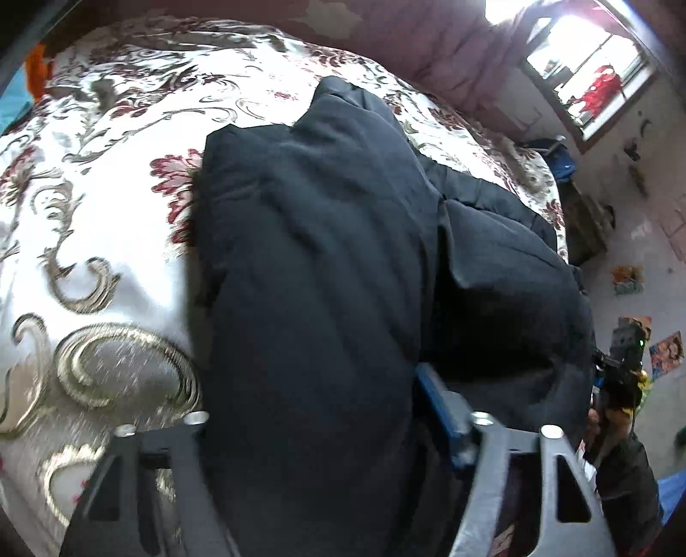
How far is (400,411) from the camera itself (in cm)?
8.8

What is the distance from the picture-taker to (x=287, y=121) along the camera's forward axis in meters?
0.203

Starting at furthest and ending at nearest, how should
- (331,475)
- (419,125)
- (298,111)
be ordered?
(419,125) > (298,111) > (331,475)

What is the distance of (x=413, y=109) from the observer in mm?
556

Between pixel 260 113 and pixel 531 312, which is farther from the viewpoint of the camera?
pixel 260 113

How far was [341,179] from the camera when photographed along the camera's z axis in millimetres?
105

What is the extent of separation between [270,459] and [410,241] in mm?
95

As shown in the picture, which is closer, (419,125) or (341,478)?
(341,478)

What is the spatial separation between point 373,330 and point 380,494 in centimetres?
6.1

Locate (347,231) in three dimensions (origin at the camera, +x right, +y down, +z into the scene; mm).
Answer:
(3, -25, 97)

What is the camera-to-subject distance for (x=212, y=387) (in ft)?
0.264

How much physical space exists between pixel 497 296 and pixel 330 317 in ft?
0.238

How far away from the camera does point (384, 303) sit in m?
0.094

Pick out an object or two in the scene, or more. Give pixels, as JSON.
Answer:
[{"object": "bedspread", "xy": [107, 205]}]

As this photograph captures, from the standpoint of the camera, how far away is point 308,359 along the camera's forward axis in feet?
0.268

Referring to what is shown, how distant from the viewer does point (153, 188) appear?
107 millimetres

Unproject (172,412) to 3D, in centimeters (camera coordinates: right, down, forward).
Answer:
(-6.8, 4.7, 8.5)

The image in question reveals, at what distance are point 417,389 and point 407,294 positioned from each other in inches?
1.46
